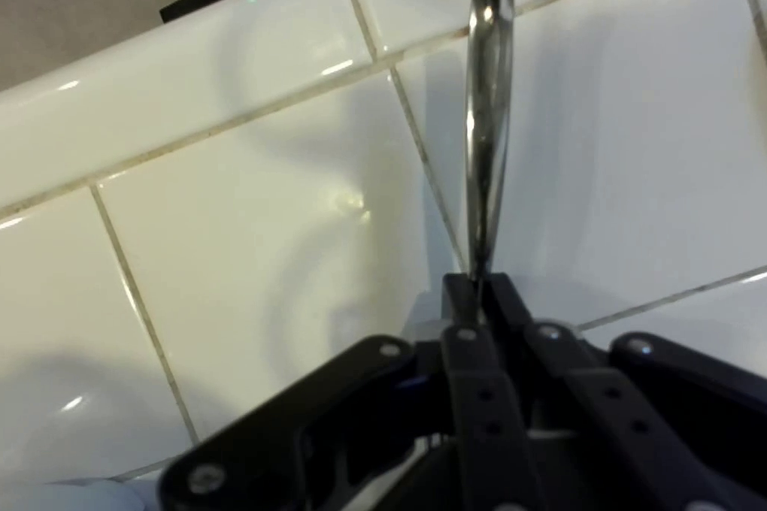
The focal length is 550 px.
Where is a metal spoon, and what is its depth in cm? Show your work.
Position in the image: (489, 120)
Opposite edges: (465, 124), (508, 126)
Span in the image = sqrt((508 - 465)^2 + (126 - 124)^2) = 43 px
Actual span ≈ 1.2 cm
Depth = focal length * actual span / span in the image = 550 * 1.2 / 43 = 15.3 cm
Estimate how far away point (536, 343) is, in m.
0.126
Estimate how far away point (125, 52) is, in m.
0.190
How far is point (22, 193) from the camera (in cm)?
19.7
